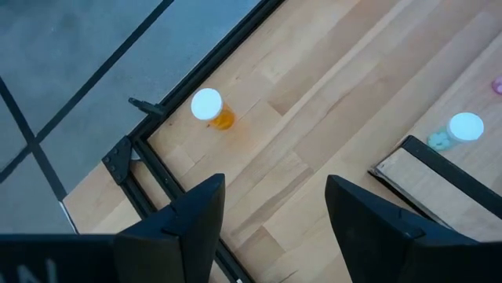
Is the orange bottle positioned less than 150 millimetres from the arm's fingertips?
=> No.
